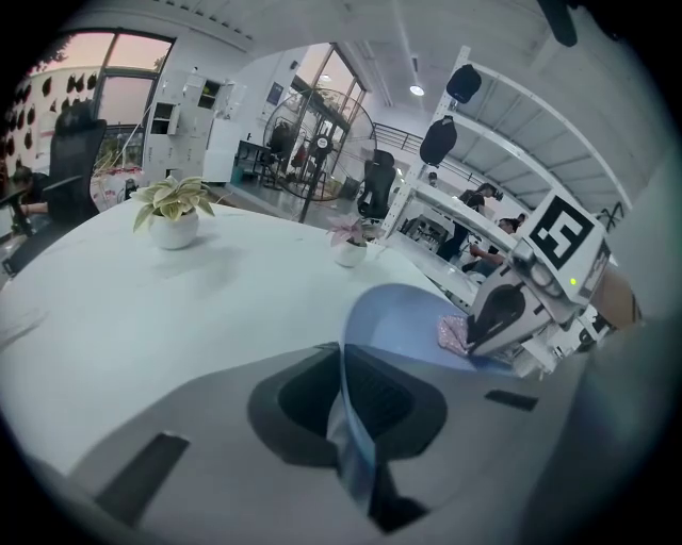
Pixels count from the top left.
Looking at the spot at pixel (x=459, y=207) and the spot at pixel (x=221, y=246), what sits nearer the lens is the spot at pixel (x=221, y=246).
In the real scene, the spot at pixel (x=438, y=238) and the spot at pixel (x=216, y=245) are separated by 86.6 inches, point to point.
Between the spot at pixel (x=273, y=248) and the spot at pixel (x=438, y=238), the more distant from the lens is the spot at pixel (x=438, y=238).
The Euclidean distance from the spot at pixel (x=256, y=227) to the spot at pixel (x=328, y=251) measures 5.4 inches.
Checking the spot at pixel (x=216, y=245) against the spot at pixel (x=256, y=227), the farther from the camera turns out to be the spot at pixel (x=256, y=227).
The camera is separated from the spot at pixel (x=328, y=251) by 11.5 inches.
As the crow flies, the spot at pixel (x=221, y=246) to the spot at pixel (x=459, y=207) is 35.8 inches.
